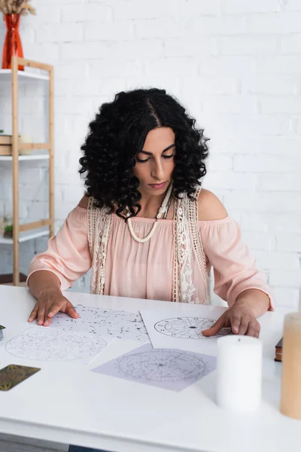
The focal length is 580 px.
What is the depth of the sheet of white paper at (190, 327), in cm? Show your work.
Endpoints: (142, 319), (229, 330)
True size ≈ 19.0 cm
Apparent size = √((229 - 142)² + (330 - 319)²) = 88 px
Distance from the camera = focal length × true size / apparent size = 580 × 19.0 / 88 = 125.2 cm
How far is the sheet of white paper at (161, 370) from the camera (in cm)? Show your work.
Endpoints: (92, 370), (216, 360)
True size ≈ 22.1 cm
Apparent size = √((216 - 92)² + (370 - 360)²) = 124 px
Distance from the camera = focal length × true size / apparent size = 580 × 22.1 / 124 = 103.4 cm
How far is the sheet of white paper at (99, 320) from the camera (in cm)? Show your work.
Endpoints: (53, 319), (147, 331)
True size ≈ 21.1 cm
Apparent size = √((147 - 53)² + (331 - 319)²) = 95 px
Distance from the camera = focal length × true size / apparent size = 580 × 21.1 / 95 = 128.8 cm
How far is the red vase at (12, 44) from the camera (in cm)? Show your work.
Endpoints: (13, 13), (11, 68)
True size ≈ 25.1 cm
Apparent size = √((13 - 11)² + (68 - 13)²) = 55 px
Distance from the camera = focal length × true size / apparent size = 580 × 25.1 / 55 = 264.7 cm
